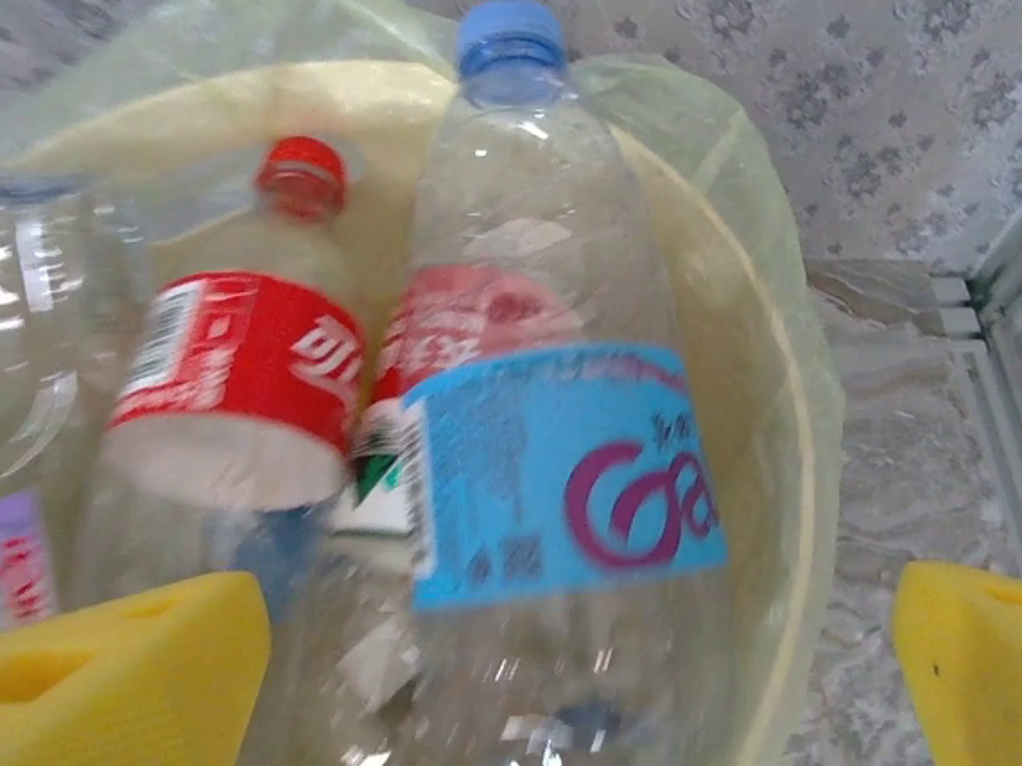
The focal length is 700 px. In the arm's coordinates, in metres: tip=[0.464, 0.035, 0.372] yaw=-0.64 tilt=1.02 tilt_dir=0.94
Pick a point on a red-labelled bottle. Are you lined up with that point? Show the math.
Red-labelled bottle: pixel (241, 381)
Where the gripper would land if it went straight down: (583, 654)
Gap right in the picture ≈ -0.085 m
Gap up in the picture ≈ 0.066 m
Picture right, in the arm's axes = (cos(yaw), sin(yaw)) = (cos(-0.64), sin(-0.64)) = (0.802, -0.597)
Picture up, in the arm's axes = (-sin(yaw), cos(yaw)) = (0.597, 0.802)
Move = gap right · picture right + gap up · picture up = -0.085 · (0.802, -0.597) + 0.066 · (0.597, 0.802) = (-0.029, 0.104) m
Goal = tip + move = (0.464, 0.035) + (-0.029, 0.104) = (0.435, 0.139) m
Length of the move = √((-0.029)² + 0.104²) = 0.108 m
Lined up (within 0.02 m)? 0.108 ≥ 0.02, so no
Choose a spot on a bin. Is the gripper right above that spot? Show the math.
Bin: pixel (784, 443)
Where the gripper would land if it went straight down: (583, 654)
Gap right in the picture ≈ 0.047 m
Gap up in the picture ≈ 0.045 m
Picture right, in the arm's axes = (cos(yaw), sin(yaw)) = (cos(-0.64), sin(-0.64)) = (0.802, -0.597)
Picture up, in the arm's axes = (-sin(yaw), cos(yaw)) = (0.597, 0.802)
Move = gap right · picture right + gap up · picture up = 0.047 · (0.802, -0.597) + 0.045 · (0.597, 0.802) = (0.065, 0.008) m
Goal = tip + move = (0.464, 0.035) + (0.065, 0.008) = (0.529, 0.043) m
Length of the move = √(0.065² + 0.008²) = 0.065 m
Lined up (within 0.02 m)? 0.065 ≥ 0.02, so no
